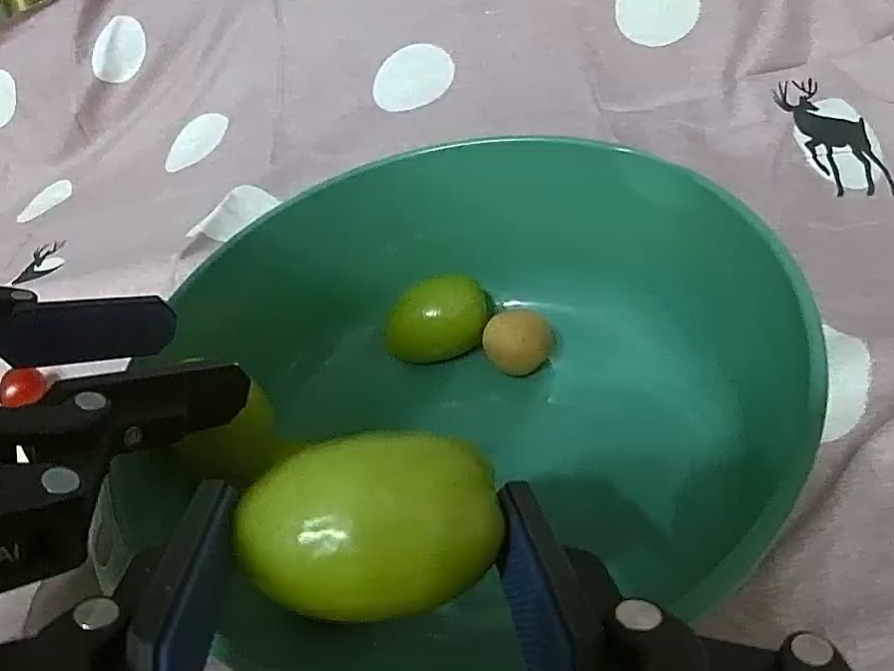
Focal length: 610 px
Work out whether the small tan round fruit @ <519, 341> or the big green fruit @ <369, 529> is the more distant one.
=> the small tan round fruit
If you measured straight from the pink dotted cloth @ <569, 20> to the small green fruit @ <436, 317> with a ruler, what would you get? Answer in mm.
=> 310 mm
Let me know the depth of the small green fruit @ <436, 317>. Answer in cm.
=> 24.3 cm
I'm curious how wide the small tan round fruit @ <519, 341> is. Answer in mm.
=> 29 mm
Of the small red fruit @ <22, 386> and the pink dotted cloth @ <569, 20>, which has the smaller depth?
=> the small red fruit
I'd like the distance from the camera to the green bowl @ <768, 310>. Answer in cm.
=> 14.9 cm
